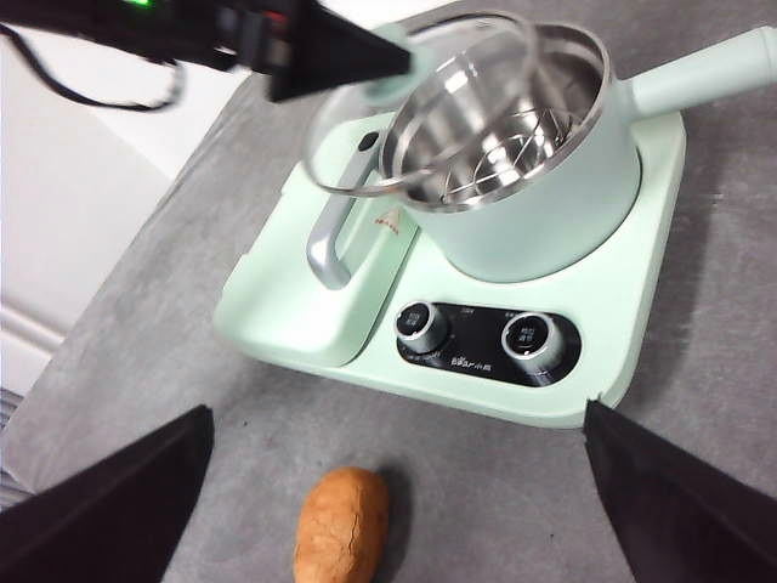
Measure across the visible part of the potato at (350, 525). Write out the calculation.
Real size ≈ 6.0 cm
Edge pixels: (298, 525), (386, 525)
Size in the image = 386 − 298 = 88 px
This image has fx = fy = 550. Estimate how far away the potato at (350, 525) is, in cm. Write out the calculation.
Depth = focal length × real size ÷ size in the image = 550 × 6.0 ÷ 88 = 37.5 cm
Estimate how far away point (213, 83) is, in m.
1.16
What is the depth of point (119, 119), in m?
1.48
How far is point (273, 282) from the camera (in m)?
0.47
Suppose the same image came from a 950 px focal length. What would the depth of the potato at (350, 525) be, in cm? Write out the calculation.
Depth = focal length × real size ÷ size in the image = 950 × 6.0 ÷ 88 = 64.8 cm
